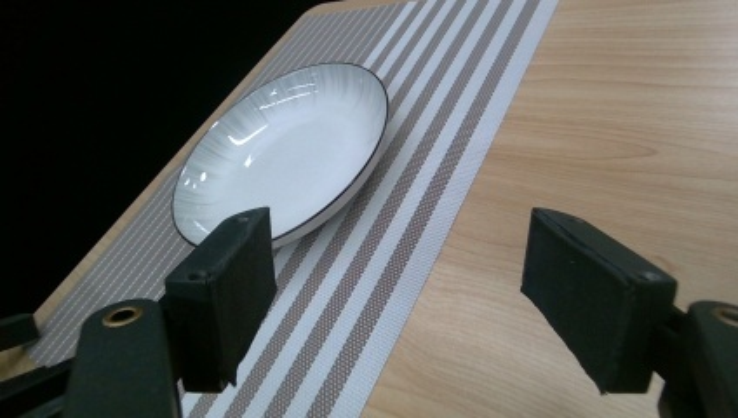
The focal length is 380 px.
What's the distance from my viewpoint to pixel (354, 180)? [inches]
8.7 in
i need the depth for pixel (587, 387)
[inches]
5.7 in
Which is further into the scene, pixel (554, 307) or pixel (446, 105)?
Pixel (446, 105)
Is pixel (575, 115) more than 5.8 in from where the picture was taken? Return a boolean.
True
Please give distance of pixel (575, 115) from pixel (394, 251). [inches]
5.3 in
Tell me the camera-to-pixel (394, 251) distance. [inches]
8.6 in
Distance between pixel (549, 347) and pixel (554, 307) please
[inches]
3.4 in
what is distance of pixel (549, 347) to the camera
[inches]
6.3 in
